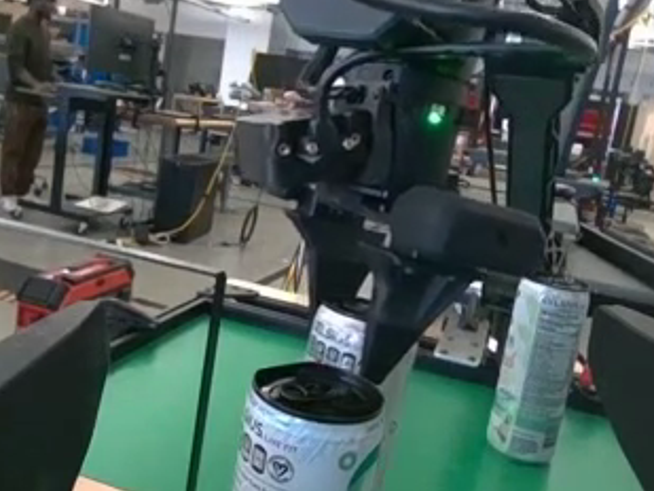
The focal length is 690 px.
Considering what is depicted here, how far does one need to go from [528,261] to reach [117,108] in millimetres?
4791

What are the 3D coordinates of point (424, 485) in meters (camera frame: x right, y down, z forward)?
(0.072, 0.180, 0.527)

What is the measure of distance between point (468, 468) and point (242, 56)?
4934 mm

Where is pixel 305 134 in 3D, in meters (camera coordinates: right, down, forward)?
(-0.010, -0.052, 0.320)

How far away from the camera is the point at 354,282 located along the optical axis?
379mm

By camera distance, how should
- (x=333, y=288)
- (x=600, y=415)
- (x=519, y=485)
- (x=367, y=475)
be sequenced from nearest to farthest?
1. (x=367, y=475)
2. (x=333, y=288)
3. (x=519, y=485)
4. (x=600, y=415)

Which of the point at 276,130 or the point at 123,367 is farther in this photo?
the point at 123,367

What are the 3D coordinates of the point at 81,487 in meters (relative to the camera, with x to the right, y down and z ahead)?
(-0.132, 0.130, 0.365)

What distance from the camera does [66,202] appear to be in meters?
4.647

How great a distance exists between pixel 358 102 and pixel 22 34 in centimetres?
435.0

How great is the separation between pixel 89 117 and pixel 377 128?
4865mm

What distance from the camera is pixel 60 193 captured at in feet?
14.902

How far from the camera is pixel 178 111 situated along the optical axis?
16.564 feet

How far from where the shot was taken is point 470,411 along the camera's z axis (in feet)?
2.211

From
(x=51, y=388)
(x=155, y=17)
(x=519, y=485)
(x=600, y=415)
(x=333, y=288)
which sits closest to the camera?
(x=51, y=388)

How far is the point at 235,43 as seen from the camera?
5.150 meters

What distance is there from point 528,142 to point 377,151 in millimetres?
302

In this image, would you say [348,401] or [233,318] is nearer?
[348,401]

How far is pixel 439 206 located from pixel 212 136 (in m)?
5.025

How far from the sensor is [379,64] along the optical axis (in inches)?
13.06

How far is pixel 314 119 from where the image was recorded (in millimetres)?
316

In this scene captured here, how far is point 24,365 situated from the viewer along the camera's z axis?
7.9 centimetres
